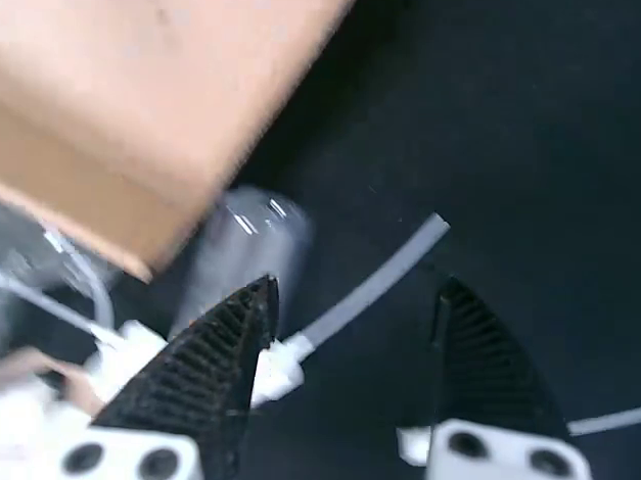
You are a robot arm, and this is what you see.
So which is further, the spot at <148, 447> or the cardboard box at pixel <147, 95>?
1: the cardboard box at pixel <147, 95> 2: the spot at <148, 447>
1
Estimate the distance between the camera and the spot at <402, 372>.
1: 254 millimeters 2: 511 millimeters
1
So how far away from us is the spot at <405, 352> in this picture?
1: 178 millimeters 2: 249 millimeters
2
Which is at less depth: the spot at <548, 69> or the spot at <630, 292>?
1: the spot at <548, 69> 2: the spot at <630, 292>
1
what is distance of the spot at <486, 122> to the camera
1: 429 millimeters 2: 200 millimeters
2
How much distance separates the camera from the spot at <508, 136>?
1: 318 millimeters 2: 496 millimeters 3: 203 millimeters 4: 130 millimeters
3
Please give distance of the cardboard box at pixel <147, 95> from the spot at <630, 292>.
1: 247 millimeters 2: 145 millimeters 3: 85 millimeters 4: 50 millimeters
1
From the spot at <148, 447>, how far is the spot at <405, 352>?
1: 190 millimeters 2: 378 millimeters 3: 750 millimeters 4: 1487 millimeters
1
